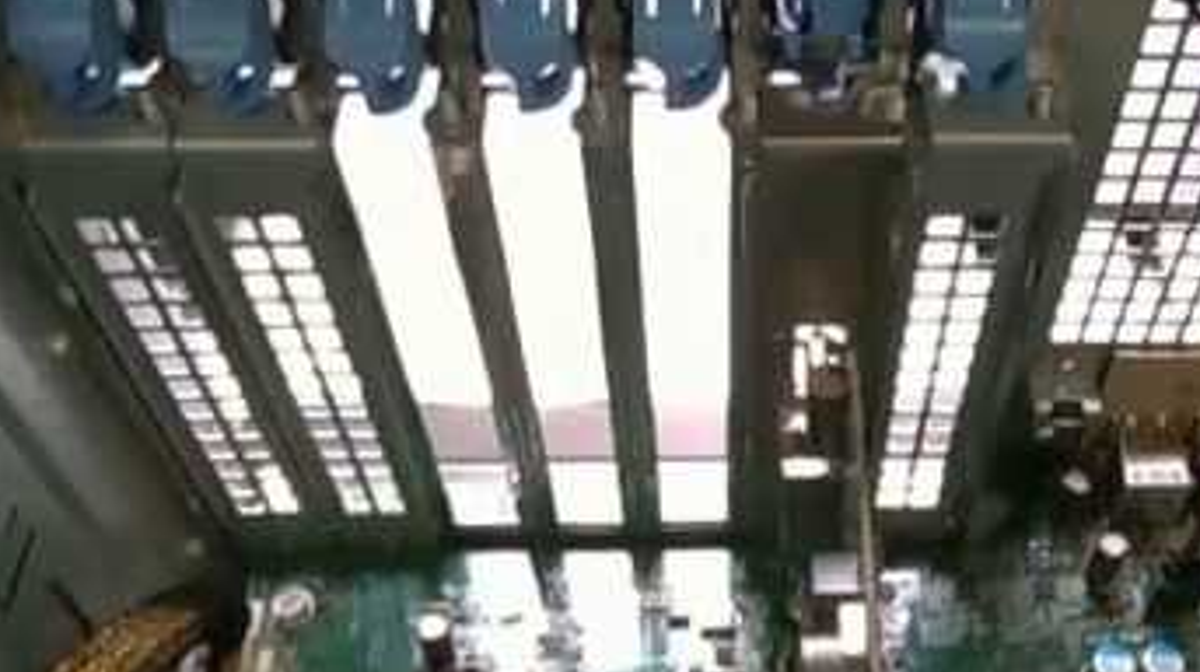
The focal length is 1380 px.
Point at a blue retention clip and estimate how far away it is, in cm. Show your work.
Position in the image: (516, 12)
Edge pixels: (475, 28), (580, 16)
Span in pixels = √((580 − 475)² + (28 − 16)²) = 106 px
Physical span ≈ 1.4 cm
Distance = focal length × physical span / span in pixels = 1380 × 1.4 / 106 = 18.2 cm
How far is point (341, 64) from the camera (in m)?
0.182
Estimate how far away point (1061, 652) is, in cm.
26.4
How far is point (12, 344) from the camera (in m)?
0.197
